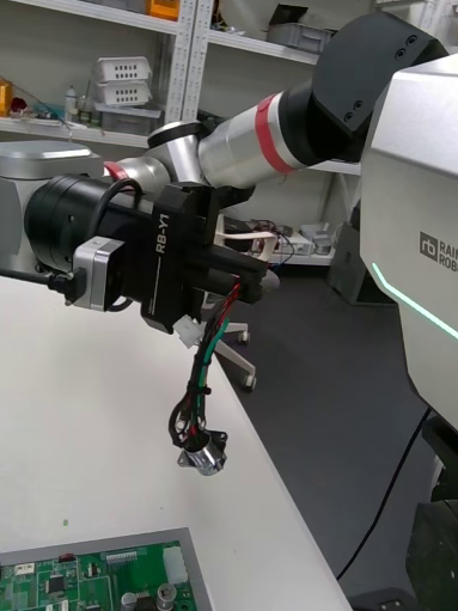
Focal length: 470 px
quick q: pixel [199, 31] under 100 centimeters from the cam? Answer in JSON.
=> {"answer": false}
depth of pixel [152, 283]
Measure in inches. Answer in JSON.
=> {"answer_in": 13.8}
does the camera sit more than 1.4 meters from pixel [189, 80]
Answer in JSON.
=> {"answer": true}
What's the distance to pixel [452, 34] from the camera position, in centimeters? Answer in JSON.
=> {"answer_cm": 299.5}
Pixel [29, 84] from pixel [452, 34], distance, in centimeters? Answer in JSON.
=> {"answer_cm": 262.6}
